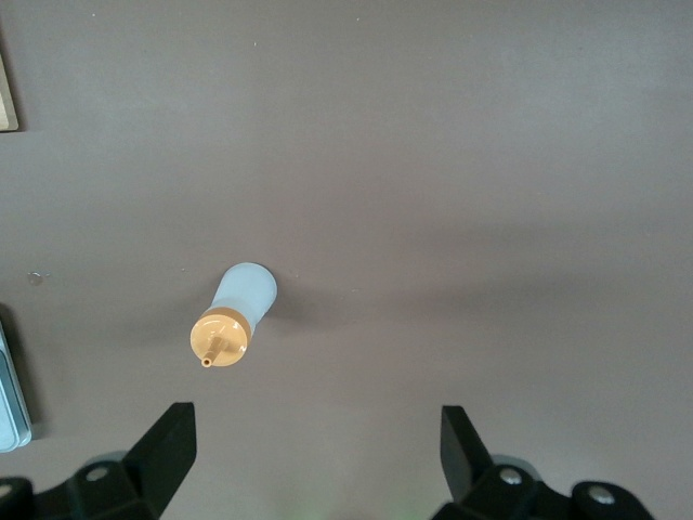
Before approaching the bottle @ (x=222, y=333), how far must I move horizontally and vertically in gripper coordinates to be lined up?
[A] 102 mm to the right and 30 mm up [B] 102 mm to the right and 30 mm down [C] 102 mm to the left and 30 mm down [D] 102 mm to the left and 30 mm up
C
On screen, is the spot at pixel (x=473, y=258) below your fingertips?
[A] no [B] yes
A
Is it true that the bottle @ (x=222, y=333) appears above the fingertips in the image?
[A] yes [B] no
A
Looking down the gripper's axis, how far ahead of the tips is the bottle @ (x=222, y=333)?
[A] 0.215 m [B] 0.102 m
A
